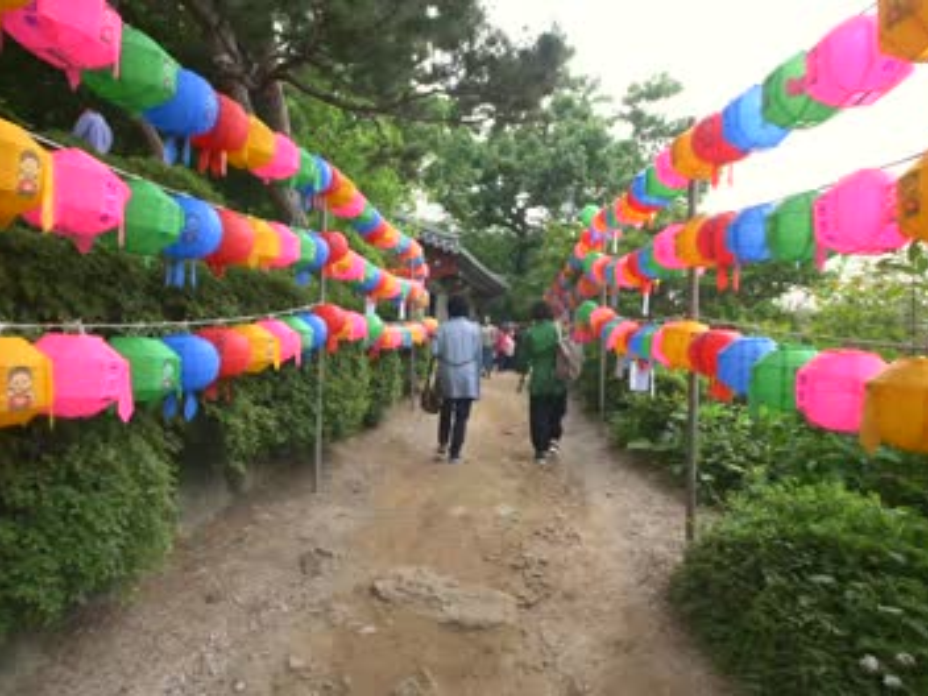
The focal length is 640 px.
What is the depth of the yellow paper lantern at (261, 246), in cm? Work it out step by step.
Edge pixels: (264, 220), (263, 269)
True size: about 35.7 cm
Size in the image = sqrt((264 - 263)^2 + (269 - 220)^2) = 49 px
Distance = focal length * true size / size in the image = 640 * 35.7 / 49 = 466.3 cm
